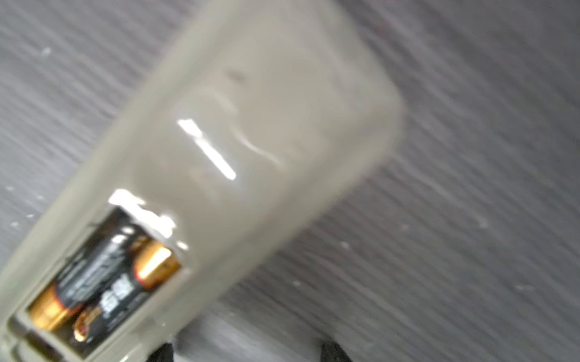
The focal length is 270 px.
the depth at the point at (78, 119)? Looks like 7.3 centimetres.
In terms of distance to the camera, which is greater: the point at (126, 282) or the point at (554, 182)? That's the point at (554, 182).
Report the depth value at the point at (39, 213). It's 7.8 centimetres away.
